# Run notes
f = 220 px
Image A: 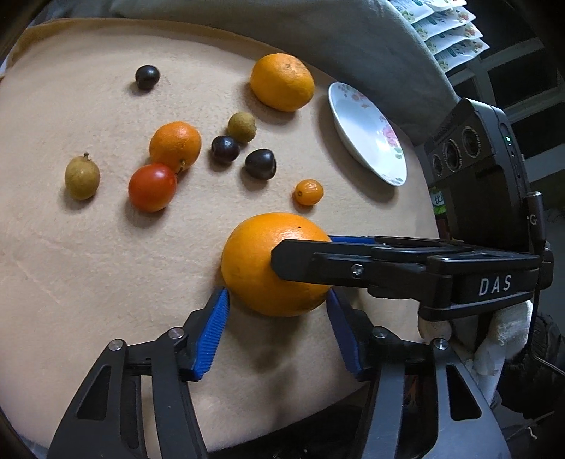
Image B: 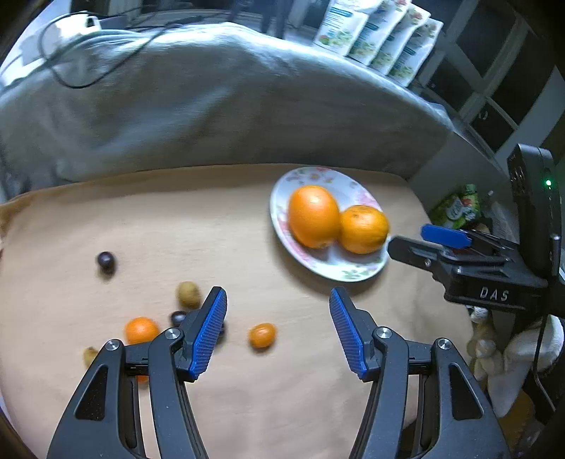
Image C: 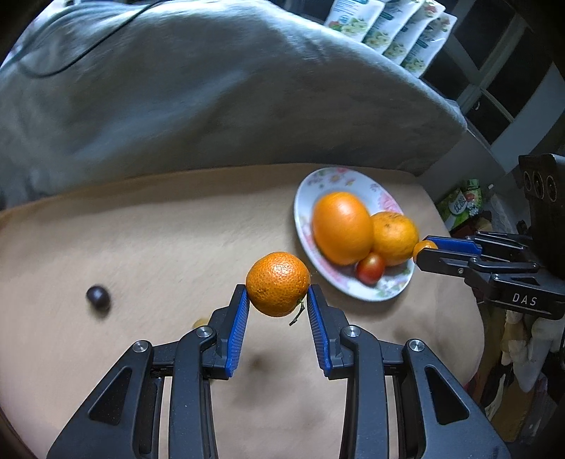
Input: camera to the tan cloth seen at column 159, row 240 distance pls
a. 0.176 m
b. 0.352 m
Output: a. 0.176 m
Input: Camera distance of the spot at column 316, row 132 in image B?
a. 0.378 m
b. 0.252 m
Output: b. 0.252 m
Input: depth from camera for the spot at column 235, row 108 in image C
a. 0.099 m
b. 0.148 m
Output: b. 0.148 m
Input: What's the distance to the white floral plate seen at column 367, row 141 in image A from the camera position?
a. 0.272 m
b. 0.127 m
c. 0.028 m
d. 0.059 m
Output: a. 0.272 m
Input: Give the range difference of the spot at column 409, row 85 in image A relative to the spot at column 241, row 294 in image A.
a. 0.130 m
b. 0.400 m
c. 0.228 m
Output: a. 0.130 m
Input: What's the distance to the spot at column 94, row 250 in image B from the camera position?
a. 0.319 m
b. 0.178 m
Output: b. 0.178 m
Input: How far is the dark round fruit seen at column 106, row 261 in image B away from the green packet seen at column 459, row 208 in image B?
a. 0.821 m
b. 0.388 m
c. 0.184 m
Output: a. 0.821 m
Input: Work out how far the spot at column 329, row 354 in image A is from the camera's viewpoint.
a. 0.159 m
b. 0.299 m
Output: a. 0.159 m
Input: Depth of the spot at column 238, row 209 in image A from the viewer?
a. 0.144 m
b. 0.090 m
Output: a. 0.144 m
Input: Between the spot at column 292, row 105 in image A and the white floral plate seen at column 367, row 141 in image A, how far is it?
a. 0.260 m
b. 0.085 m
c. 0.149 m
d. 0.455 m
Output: c. 0.149 m
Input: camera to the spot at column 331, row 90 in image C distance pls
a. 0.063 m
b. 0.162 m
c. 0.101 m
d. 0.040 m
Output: b. 0.162 m
